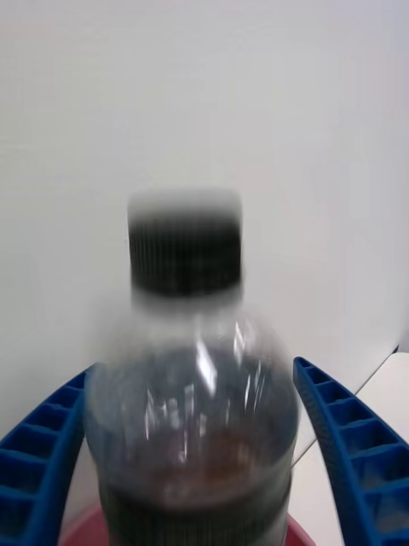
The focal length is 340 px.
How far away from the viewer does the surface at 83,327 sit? 0.162 meters
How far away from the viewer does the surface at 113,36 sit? 0.134 meters
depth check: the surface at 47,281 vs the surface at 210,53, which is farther The surface at 210,53
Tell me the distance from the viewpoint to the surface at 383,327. 0.503 meters
